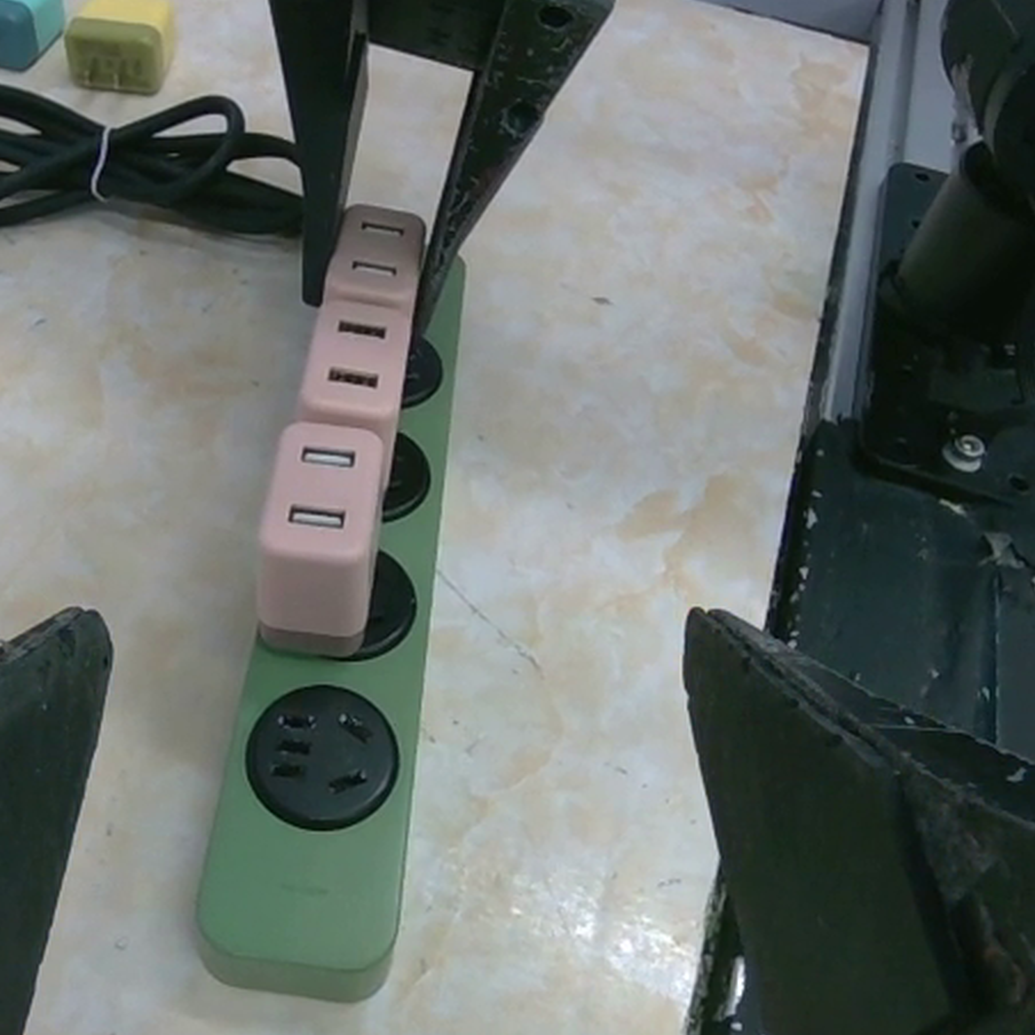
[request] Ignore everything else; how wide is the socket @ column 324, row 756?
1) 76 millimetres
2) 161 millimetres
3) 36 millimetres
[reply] 3
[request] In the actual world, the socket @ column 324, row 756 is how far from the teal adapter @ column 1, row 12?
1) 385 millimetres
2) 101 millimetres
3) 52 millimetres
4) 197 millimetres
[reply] 1
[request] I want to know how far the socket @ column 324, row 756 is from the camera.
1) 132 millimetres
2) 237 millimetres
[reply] 2
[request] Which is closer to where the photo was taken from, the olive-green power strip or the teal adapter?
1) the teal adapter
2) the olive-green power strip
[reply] 2
